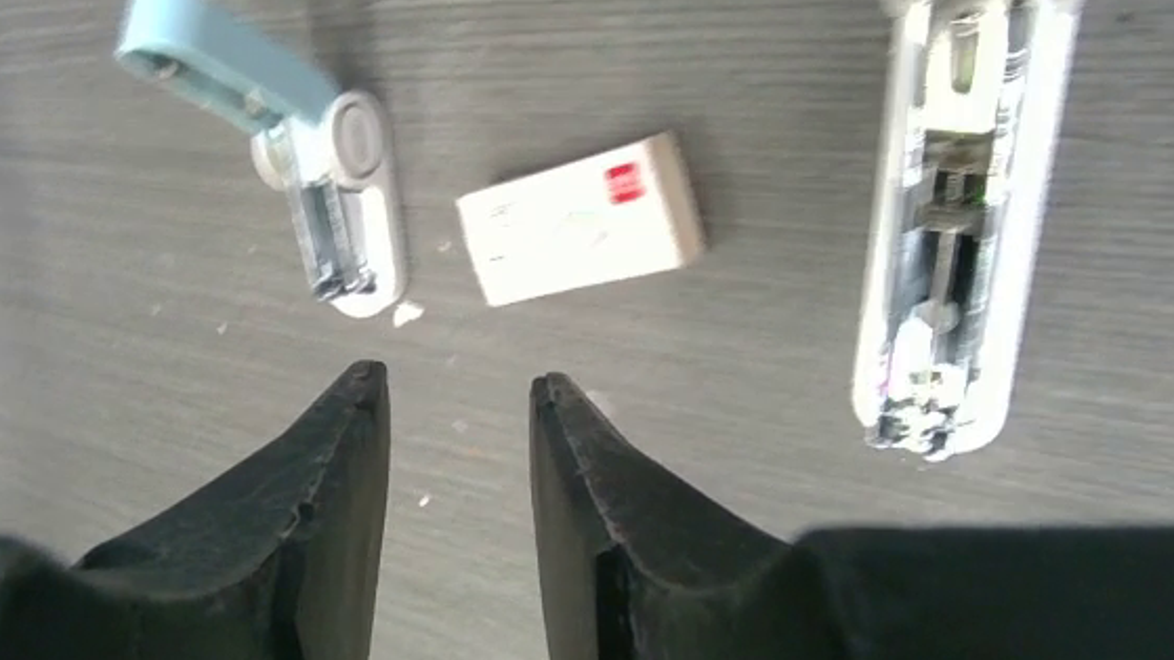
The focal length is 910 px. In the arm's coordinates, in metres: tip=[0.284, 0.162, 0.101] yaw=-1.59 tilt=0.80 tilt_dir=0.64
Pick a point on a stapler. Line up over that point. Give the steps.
Stapler: at (316, 127)
Spot straight below the gripper: (635, 282)
Error right in the picture ≈ -0.087 m
Error up in the picture ≈ 0.032 m
Picture right, in the arm's axes = (cos(yaw), sin(yaw)) = (cos(-1.59), sin(-1.59)) = (-0.019, -1.000)
Picture up, in the arm's axes = (-sin(yaw), cos(yaw)) = (1.000, -0.019)
Move = error right * picture right + error up * picture up = -0.087 * (-0.019, -1.000) + 0.032 * (1.000, -0.019) = (0.034, 0.086) m
New position = tip + move = (0.284, 0.162) + (0.034, 0.086) = (0.318, 0.248) m
Length of the move = sqrt(0.034^2 + 0.086^2) = 0.092 m
Lined up before moving (within 0.02 m)? 0.092 >= 0.02, so no
